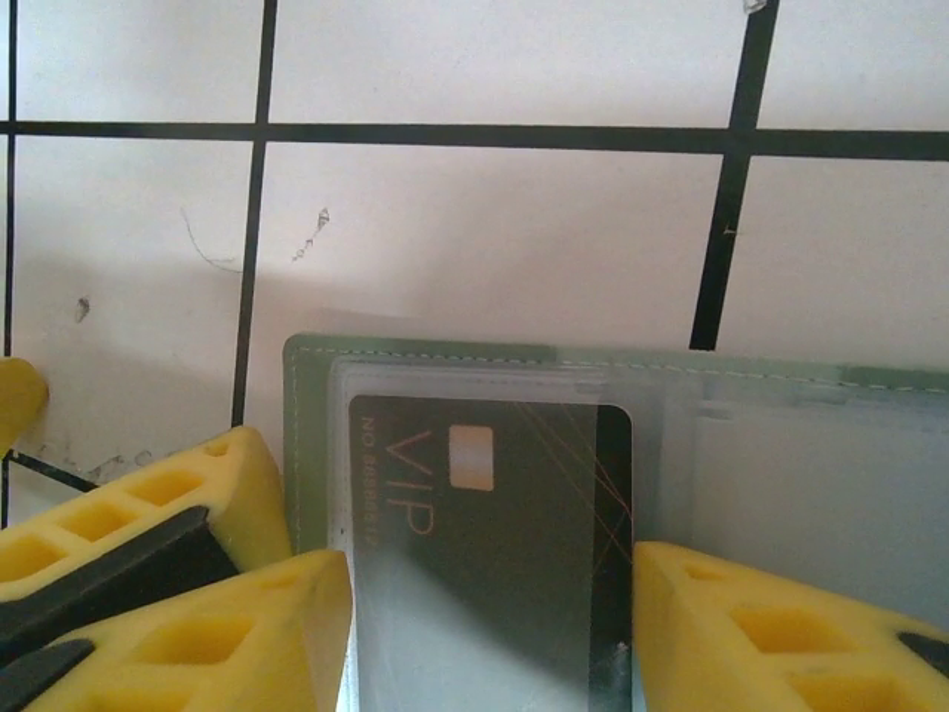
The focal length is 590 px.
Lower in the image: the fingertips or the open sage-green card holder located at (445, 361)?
the fingertips

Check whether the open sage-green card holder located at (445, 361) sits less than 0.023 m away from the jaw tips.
no

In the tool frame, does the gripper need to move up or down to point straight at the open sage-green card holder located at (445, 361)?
up

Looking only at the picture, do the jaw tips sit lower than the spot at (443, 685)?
no

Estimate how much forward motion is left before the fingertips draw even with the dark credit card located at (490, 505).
1.3 cm

